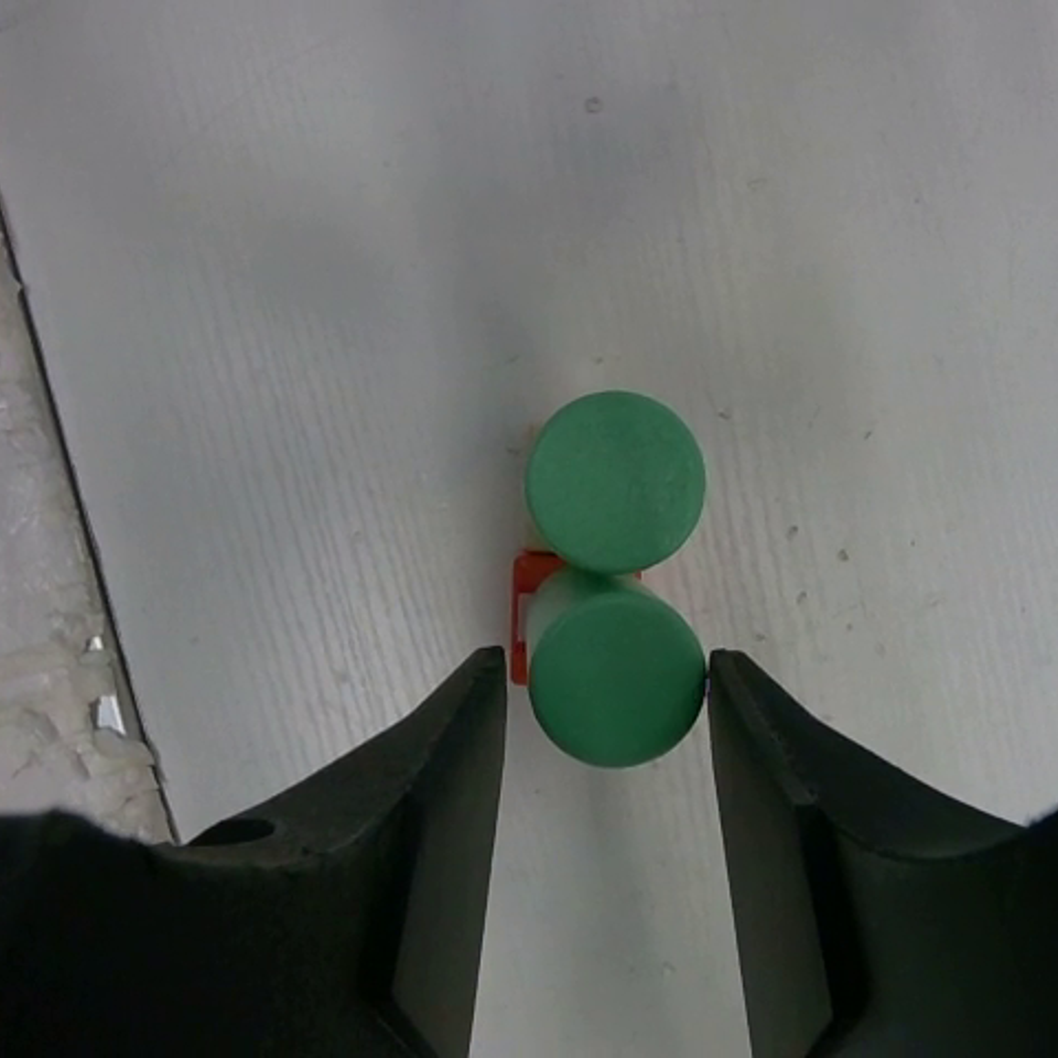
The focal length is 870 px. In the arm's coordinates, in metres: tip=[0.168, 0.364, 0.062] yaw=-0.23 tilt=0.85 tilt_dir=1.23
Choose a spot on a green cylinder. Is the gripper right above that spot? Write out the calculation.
Green cylinder: at (613, 655)
Spot straight below the gripper: (615, 647)
Error right in the image ≈ -0.002 m
Error up in the image ≈ 0.001 m
Image right, in the arm's axes = (cos(yaw), sin(yaw)) = (cos(-0.23), sin(-0.23)) = (0.974, -0.228)
Image up, in the arm's axes = (-sin(yaw), cos(yaw)) = (0.228, 0.974)
Move = error right * image right + error up * image up = -0.002 * (0.974, -0.228) + 0.001 * (0.228, 0.974) = (-0.002, 0.001) m
Goal = tip + move = (0.168, 0.364) + (-0.002, 0.001) = (0.166, 0.365) m
Length of the move = sqrt((-0.002)^2 + 0.001^2) = 0.002 m
Lined up (within 0.02 m)? 0.002 < 0.02, so yes
